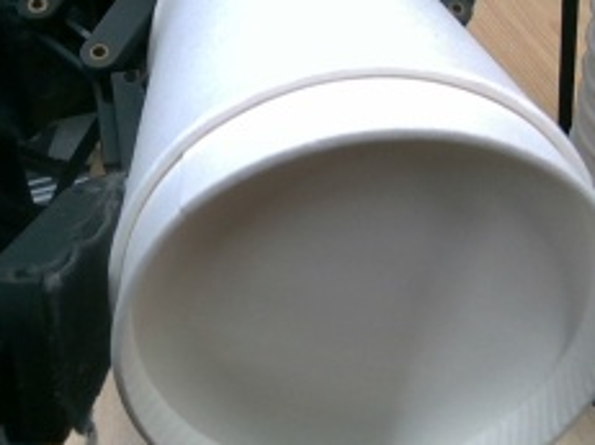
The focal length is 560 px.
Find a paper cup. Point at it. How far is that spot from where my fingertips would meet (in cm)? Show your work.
Where the fingertips would meet: pixel (324, 209), depth ≈ 11.2 cm
Paper cup: pixel (374, 315), depth ≈ 7.2 cm
Ahead = object depth − fingertip depth = 7.2 − 11.2 = -4.0 cm
Right of the fingertips ≈ 0.3 cm
Down from the fingertips ≈ 1.1 cm
Distance = √(ahead² + right² + down²) = √((-4.0)² + 0.3² + 1.1²) = 4.2 cm
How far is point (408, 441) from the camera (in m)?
0.08
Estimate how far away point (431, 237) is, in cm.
6.7
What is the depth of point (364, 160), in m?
0.06
